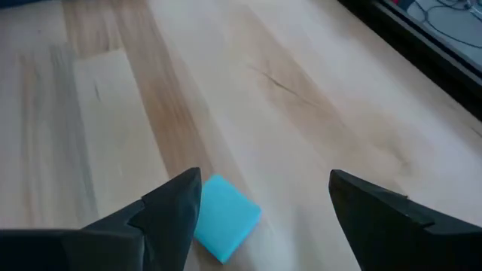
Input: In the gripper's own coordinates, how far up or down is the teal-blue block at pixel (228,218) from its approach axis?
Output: You'd move 28 millimetres down.
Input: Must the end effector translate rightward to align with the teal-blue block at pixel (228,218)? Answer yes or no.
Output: no
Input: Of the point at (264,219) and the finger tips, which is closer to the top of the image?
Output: The finger tips are closer to the top edge than the point at (264,219).
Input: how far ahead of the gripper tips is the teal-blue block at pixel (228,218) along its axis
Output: 8 millimetres ahead.
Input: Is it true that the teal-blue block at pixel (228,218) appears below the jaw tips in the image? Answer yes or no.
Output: Yes.
